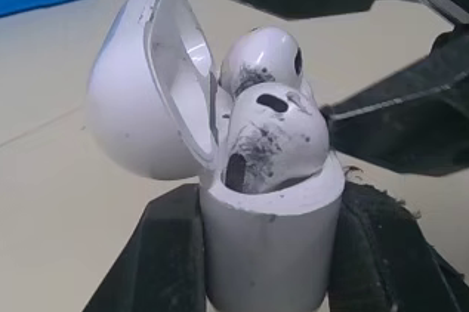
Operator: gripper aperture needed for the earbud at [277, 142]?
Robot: Maybe 1.3 cm.
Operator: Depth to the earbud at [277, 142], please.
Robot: Estimated at 7.7 cm.
